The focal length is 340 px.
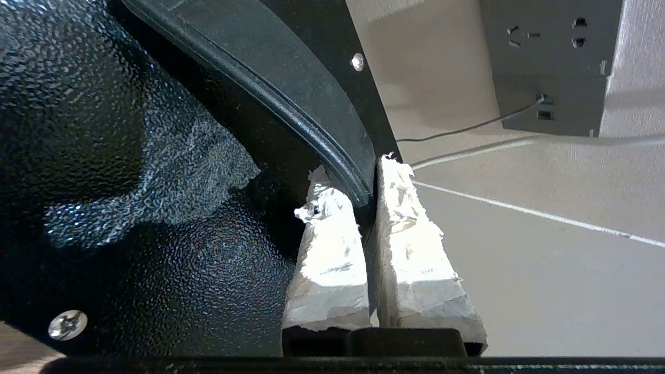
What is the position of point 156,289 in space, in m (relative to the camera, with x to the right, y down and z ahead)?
(-0.062, 0.035, 0.115)

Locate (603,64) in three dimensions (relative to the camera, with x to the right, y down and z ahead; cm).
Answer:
(21.2, -9.6, 26.0)

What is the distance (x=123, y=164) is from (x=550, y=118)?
14.49 inches

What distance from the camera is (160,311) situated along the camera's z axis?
0.117 meters

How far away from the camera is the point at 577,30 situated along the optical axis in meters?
0.246

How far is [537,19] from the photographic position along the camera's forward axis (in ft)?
0.826

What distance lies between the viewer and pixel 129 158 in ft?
0.346

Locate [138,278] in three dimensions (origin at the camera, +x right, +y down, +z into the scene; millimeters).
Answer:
(-65, 30, 111)

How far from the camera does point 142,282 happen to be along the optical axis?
0.366 feet

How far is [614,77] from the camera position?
267mm

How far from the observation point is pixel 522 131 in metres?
0.367

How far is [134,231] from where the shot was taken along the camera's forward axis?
0.109m

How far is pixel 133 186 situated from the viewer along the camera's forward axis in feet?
0.351
